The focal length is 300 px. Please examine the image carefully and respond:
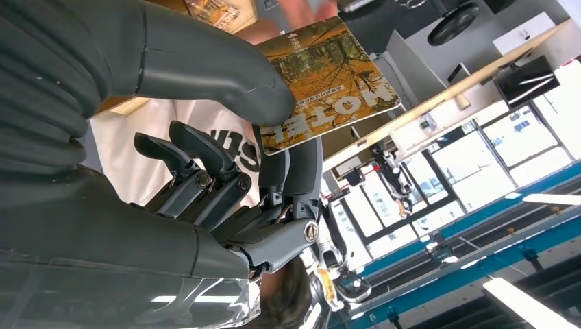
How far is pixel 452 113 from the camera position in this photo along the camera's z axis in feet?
9.568

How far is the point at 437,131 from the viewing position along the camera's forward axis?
293.5cm

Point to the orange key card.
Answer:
(329,83)

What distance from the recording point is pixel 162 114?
1.888 feet

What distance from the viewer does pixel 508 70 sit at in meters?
2.711

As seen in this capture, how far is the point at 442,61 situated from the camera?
2790mm

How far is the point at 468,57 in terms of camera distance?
274.7cm

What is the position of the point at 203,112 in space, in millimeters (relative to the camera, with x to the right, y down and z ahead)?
(-188, -122, 639)

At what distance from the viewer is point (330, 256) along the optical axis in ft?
5.930

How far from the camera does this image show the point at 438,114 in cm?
294.9

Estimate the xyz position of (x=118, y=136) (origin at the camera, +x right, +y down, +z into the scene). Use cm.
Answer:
(-33.0, -6.2, 56.3)
